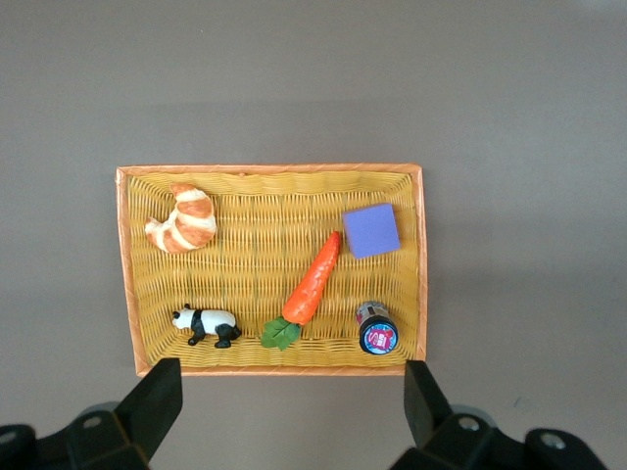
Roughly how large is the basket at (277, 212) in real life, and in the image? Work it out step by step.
Real size ≈ 39.5 cm
Edges: (123, 270), (425, 269)
Apparent size = √((425 - 123)² + (270 - 269)²) = 302 px
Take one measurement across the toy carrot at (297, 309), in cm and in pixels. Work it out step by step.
Real size ≈ 16.0 cm
Edges: (270, 347), (338, 252)
Apparent size = √((338 - 270)² + (347 - 252)²) = 117 px
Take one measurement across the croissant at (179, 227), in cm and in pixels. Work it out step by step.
Real size ≈ 9.5 cm
Edges: (164, 250), (204, 194)
Apparent size = √((204 - 164)² + (250 - 194)²) = 69 px
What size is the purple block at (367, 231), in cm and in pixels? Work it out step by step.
Real size ≈ 6.4 cm
Edges: (347, 236), (395, 225)
Apparent size = √((395 - 347)² + (236 - 225)²) = 49 px
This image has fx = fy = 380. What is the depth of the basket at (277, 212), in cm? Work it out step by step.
Depth = focal length × real size / apparent size = 380 × 39.5 / 302 = 49.7 cm
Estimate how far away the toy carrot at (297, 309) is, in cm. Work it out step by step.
Depth = focal length × real size / apparent size = 380 × 16.0 / 117 = 52.0 cm
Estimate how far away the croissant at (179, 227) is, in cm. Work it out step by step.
Depth = focal length × real size / apparent size = 380 × 9.5 / 69 = 52.3 cm
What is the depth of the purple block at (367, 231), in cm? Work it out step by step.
Depth = focal length × real size / apparent size = 380 × 6.4 / 49 = 49.6 cm
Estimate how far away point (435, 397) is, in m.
0.12
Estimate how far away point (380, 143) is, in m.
0.54
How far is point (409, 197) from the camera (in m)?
0.50
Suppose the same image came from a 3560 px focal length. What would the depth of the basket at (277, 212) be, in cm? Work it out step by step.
Depth = focal length × real size / apparent size = 3560 × 39.5 / 302 = 465.6 cm
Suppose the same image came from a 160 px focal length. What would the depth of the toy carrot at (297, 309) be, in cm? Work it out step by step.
Depth = focal length × real size / apparent size = 160 × 16.0 / 117 = 21.9 cm
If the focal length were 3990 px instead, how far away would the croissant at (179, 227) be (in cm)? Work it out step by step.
Depth = focal length × real size / apparent size = 3990 × 9.5 / 69 = 549.3 cm
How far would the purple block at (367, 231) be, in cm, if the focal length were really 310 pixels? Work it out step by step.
Depth = focal length × real size / apparent size = 310 × 6.4 / 49 = 40.5 cm
